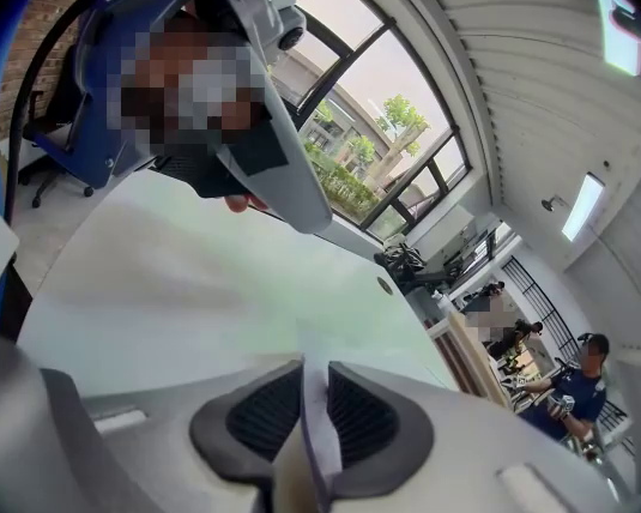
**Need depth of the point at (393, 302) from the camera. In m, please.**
roughly 0.396 metres

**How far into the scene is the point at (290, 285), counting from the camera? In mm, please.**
roughly 216 millimetres

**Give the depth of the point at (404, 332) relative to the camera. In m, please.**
roughly 0.321 metres

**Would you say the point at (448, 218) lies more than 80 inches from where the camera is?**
yes

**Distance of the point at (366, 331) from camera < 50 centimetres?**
yes

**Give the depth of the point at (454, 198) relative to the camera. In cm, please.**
roughly 276.3 centimetres

